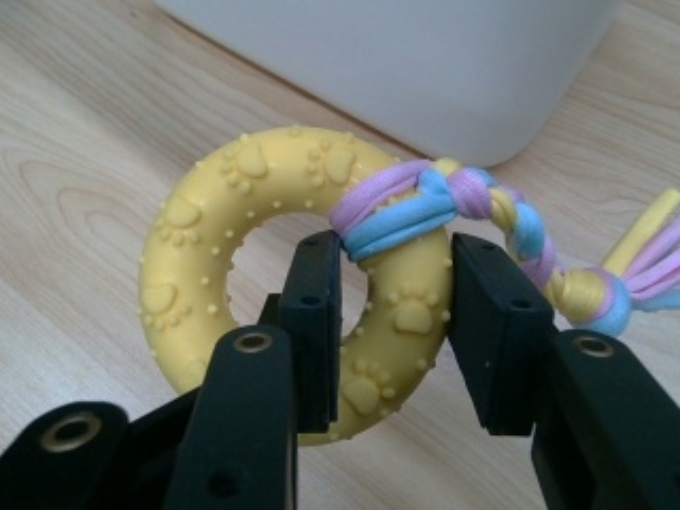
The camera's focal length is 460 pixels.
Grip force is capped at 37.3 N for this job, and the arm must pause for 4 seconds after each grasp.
distance from camera to the spot at x=574, y=124? Answer in a sentence.
The distance between the lens and the spot at x=574, y=124 is 23.2 cm.

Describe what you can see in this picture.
Black gripper jaws are around one side of a yellow ring toy with raised paw prints and a pink, blue and yellow braided cord, with a white container behind it.

am i right that the white bin at x=398, y=64 is further from camera than the spot at x=576, y=88
no

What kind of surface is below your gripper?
A light wood-grain surface

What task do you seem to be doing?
Gripping a ring-shaped toy

Say how far the white bin at x=398, y=64 is from the spot at x=464, y=41. Answer in a sentence.
Measured point to point, the white bin at x=398, y=64 and the spot at x=464, y=41 are 3.4 cm apart.

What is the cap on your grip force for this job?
My grip force is capped at 37.3 N.

